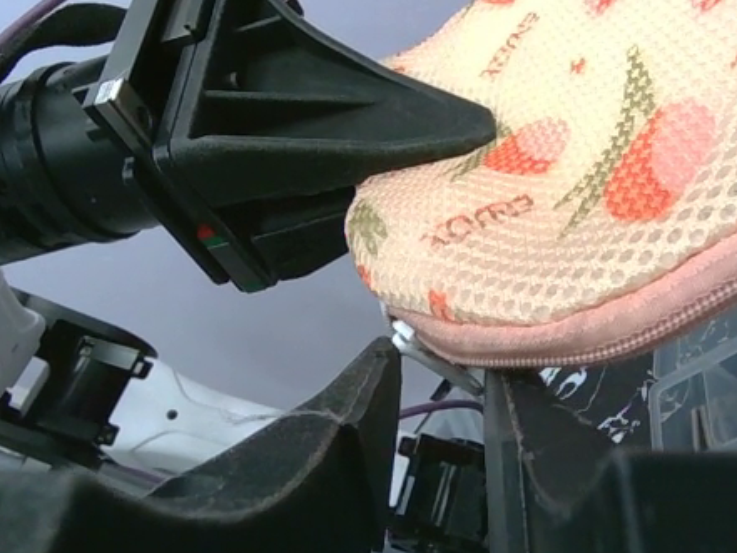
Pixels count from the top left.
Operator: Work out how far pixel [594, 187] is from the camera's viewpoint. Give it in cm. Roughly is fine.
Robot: around 12 cm
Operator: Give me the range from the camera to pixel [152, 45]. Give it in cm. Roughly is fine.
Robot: around 22 cm
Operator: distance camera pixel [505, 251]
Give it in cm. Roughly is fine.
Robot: around 12 cm
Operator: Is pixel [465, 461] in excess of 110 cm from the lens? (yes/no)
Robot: no
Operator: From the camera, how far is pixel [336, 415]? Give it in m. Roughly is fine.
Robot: around 0.10 m
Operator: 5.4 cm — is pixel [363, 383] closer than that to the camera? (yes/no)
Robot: no
